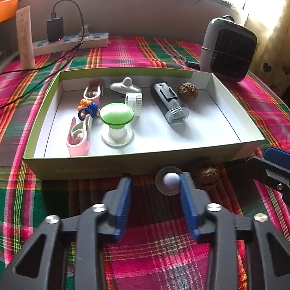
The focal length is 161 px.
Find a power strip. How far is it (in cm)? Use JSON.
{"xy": [69, 41], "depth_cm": 31.6}
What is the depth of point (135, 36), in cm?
47.7
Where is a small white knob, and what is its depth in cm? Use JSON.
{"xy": [171, 181], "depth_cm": 12.2}
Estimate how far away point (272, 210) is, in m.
0.133
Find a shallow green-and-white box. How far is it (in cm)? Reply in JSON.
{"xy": [130, 165], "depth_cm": 12.6}
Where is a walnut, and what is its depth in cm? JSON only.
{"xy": [187, 92], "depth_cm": 21.6}
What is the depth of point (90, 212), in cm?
7.0
